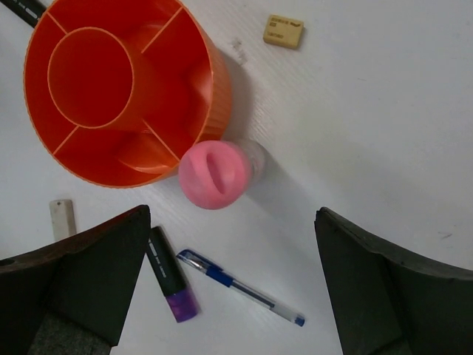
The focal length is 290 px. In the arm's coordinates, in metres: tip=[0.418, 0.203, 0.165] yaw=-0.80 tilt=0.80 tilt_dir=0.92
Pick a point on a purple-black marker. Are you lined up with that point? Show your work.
Purple-black marker: pixel (176, 291)
Going straight down, the gripper lands at: (260, 183)
Error right in the picture: about -0.087 m
Error up in the picture: about -0.117 m
Picture right, in the arm's axes = (cos(yaw), sin(yaw)) = (cos(-0.80), sin(-0.80)) = (0.697, -0.717)
Picture up, in the arm's axes = (-sin(yaw), cos(yaw)) = (0.717, 0.697)
Move = error right * picture right + error up * picture up = -0.087 * (0.697, -0.717) + (-0.117) * (0.717, 0.697) = (-0.145, -0.019) m
New position = tip + move = (0.418, 0.203) + (-0.145, -0.019) = (0.273, 0.184) m
Length of the move = sqrt((-0.145)^2 + (-0.019)^2) = 0.146 m
Lined up (within 0.02 m)? 0.146 >= 0.02, so no
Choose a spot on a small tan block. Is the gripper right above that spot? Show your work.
Small tan block: pixel (283, 31)
Going straight down, the gripper lands at: (260, 183)
Error right in the picture: about 0.021 m
Error up in the picture: about 0.140 m
Picture right, in the arm's axes = (cos(yaw), sin(yaw)) = (cos(-0.80), sin(-0.80)) = (0.697, -0.717)
Picture up, in the arm's axes = (-sin(yaw), cos(yaw)) = (0.717, 0.697)
Move = error right * picture right + error up * picture up = 0.021 * (0.697, -0.717) + 0.140 * (0.717, 0.697) = (0.115, 0.083) m
New position = tip + move = (0.418, 0.203) + (0.115, 0.083) = (0.533, 0.286) m
Length of the move = sqrt(0.115^2 + 0.083^2) = 0.142 m
Lined up (within 0.02 m)? 0.142 >= 0.02, so no
